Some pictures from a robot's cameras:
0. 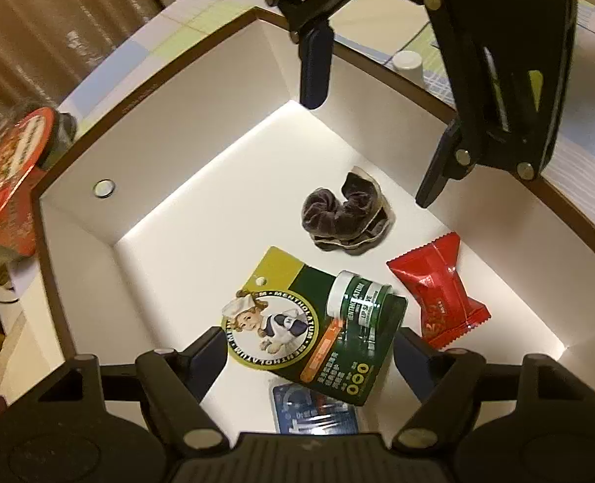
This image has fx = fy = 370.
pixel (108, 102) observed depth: 456 millimeters.
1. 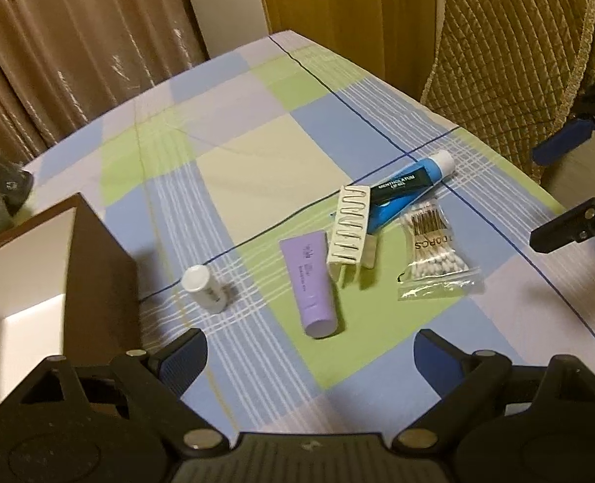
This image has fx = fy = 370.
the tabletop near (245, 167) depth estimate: 439 millimeters.
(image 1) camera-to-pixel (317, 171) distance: 414 millimeters.
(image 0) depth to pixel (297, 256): 281 millimeters.
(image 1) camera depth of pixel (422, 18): 844 millimeters.
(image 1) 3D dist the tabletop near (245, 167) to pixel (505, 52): 654 millimeters.
